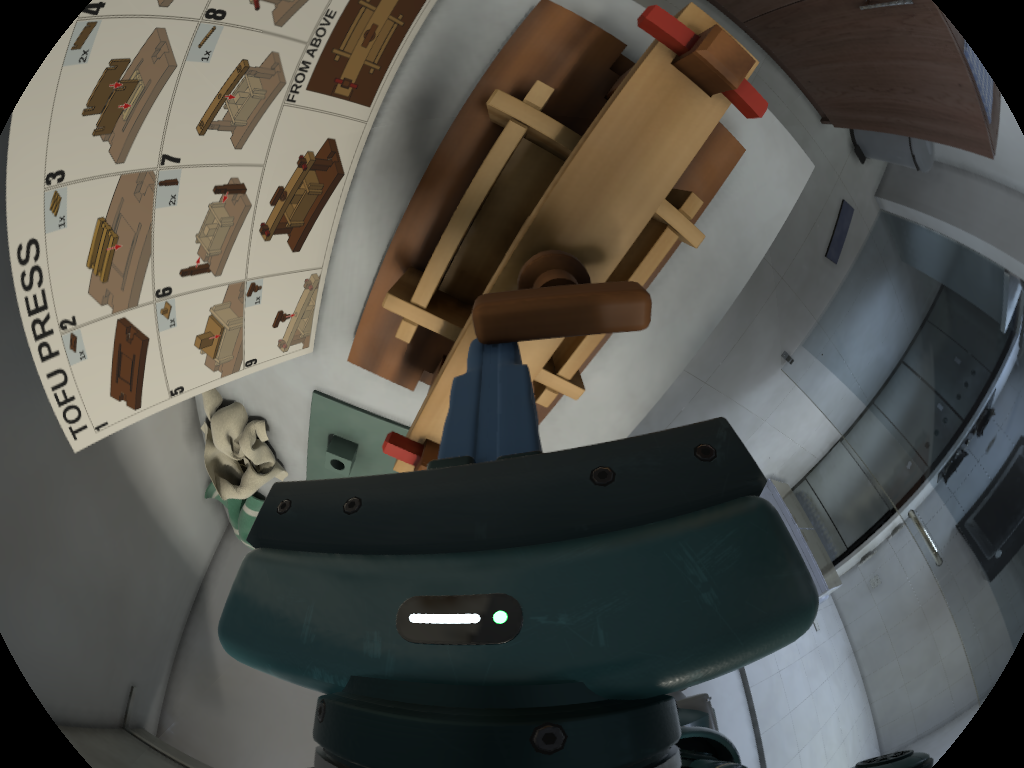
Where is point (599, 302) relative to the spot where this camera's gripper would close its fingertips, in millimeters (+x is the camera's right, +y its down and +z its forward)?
(40, -17, -28)

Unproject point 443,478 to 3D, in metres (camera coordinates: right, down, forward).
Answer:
(-0.014, 0.019, 0.066)

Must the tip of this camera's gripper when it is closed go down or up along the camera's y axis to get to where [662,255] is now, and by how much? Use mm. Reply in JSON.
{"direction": "up", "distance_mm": 75}

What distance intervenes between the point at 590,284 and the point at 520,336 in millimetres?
36

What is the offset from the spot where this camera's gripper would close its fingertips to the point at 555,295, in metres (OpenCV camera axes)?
(0.023, -0.020, -0.026)

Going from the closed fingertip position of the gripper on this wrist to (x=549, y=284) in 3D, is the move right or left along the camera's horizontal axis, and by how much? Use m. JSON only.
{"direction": "right", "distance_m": 0.023}

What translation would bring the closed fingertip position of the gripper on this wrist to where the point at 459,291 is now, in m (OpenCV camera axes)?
(-0.036, -0.062, 0.117)

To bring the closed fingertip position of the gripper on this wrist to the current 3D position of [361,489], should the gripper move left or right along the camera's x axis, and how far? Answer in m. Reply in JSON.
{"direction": "left", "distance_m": 0.026}

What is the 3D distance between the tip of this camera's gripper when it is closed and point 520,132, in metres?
0.14

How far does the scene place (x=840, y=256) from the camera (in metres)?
1.00

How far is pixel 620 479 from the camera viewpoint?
5.7 centimetres

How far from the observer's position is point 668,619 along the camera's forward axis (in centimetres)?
3.5

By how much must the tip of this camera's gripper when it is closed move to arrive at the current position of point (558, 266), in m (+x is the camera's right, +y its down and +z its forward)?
(0.028, -0.041, -0.002)

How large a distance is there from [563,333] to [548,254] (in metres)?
0.04

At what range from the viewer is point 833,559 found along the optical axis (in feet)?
4.60

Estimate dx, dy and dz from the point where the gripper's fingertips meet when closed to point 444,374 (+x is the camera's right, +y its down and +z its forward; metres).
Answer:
(-0.034, 0.008, 0.053)

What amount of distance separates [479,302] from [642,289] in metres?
0.06

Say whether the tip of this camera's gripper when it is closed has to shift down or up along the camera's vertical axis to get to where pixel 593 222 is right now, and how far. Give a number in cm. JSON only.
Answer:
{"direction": "up", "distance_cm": 6.7}

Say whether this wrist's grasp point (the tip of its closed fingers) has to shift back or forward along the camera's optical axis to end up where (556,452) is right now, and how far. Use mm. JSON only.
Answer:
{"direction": "back", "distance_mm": 86}

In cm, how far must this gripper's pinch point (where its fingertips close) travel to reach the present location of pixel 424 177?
18.5
